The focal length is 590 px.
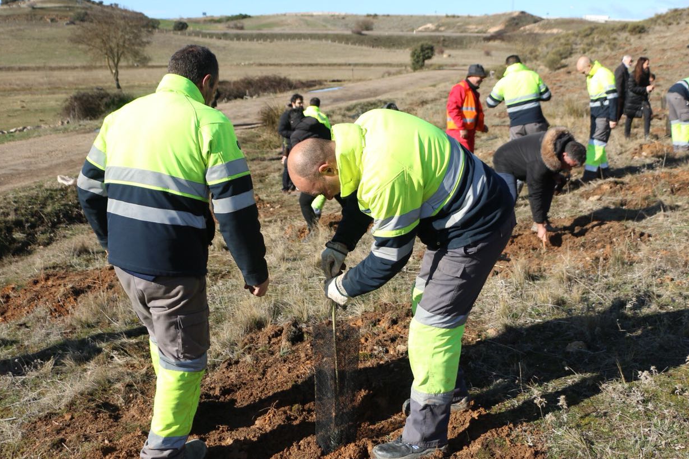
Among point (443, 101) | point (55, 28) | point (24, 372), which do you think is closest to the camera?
point (24, 372)

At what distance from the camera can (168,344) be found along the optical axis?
9.47ft

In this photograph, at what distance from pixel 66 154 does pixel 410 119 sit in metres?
12.8

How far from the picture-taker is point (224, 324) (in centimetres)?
498

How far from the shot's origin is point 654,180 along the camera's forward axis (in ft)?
26.4

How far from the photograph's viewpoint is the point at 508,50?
6199cm

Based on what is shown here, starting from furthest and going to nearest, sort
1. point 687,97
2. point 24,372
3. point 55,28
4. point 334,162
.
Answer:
1. point 55,28
2. point 687,97
3. point 24,372
4. point 334,162

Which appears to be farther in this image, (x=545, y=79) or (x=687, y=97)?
(x=545, y=79)

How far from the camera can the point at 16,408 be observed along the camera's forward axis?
3.93 meters

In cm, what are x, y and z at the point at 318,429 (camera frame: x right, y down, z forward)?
(-15, 113, 337)

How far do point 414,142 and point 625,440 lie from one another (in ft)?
6.76

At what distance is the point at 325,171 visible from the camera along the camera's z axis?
2.63m

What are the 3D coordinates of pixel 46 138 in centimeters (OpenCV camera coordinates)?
(-811, -248, 1586)

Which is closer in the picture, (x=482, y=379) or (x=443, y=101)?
(x=482, y=379)

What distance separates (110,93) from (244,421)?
24.4 meters

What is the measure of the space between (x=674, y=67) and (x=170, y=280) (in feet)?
72.5

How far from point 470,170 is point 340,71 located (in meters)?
45.5

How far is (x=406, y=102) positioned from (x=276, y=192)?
40.4 feet

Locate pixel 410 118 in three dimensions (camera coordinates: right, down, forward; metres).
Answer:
(0.31, -0.52, 2.73)

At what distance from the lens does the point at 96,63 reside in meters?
42.9

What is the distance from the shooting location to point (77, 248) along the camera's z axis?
774 centimetres

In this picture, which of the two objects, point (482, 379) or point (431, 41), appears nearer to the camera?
point (482, 379)

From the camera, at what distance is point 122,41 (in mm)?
33659
